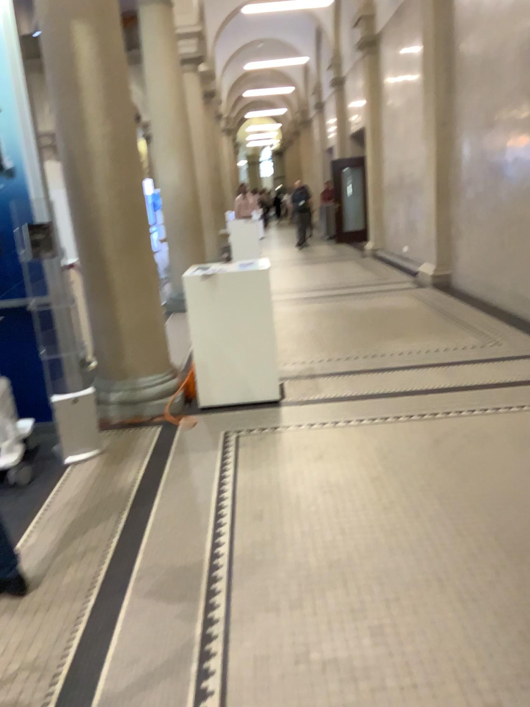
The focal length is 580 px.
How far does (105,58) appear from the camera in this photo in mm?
3719

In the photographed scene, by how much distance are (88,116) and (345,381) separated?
8.57 ft

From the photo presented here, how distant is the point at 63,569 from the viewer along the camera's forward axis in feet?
8.25

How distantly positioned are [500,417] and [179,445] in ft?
6.70

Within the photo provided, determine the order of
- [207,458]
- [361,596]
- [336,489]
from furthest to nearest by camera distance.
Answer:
[207,458], [336,489], [361,596]

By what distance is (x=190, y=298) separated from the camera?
4.05m

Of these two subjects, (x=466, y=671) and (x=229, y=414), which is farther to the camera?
(x=229, y=414)

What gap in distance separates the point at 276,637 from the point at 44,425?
8.48 ft

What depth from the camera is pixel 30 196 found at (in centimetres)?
370

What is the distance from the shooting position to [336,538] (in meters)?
2.56

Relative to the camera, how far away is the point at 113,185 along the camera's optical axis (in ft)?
12.7

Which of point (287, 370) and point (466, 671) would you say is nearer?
point (466, 671)

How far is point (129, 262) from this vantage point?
13.2 ft

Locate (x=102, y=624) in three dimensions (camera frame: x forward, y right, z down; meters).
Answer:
(2.16, -0.61, 1.01)

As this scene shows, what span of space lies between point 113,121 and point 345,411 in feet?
8.12

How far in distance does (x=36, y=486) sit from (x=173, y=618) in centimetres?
148

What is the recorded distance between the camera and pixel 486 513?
2.64 metres

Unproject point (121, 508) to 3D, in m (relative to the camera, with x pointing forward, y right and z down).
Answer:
(2.98, -0.74, 0.80)

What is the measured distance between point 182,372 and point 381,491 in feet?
6.85

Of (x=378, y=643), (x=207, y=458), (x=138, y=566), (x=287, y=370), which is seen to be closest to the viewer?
(x=378, y=643)

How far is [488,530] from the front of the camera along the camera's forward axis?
2.52 m

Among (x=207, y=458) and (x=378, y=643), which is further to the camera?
(x=207, y=458)

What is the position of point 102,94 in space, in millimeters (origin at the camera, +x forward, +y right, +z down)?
(3748, -1054, -1654)
